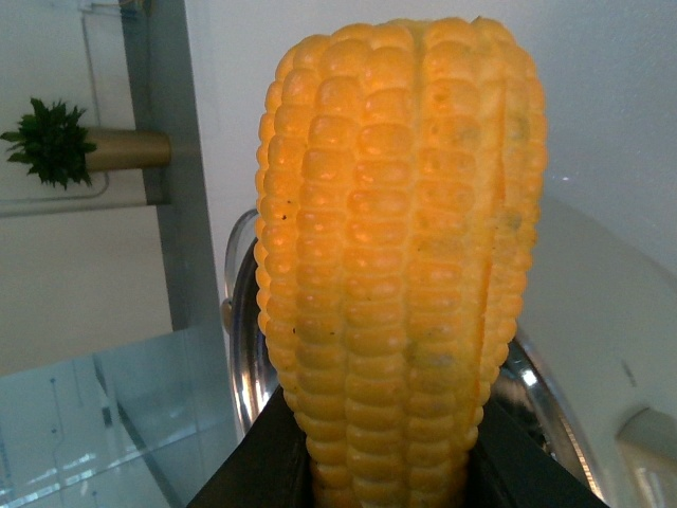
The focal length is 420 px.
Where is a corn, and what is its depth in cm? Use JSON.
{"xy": [400, 156], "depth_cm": 6.0}
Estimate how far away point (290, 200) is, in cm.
6.5
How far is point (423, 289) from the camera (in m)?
0.061
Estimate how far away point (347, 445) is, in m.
0.065
